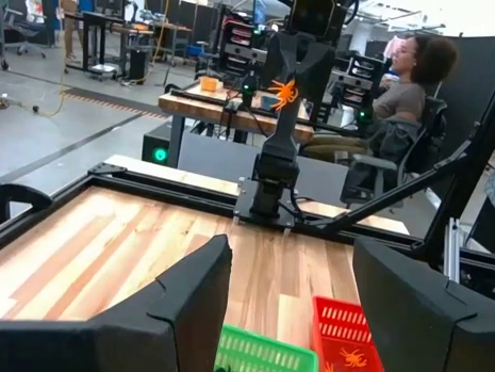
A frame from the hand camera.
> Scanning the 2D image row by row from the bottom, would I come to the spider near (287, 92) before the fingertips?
no
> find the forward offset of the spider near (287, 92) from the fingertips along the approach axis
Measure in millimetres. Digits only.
262
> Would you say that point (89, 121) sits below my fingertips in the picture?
no
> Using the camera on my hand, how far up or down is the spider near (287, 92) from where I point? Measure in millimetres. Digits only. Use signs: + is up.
34
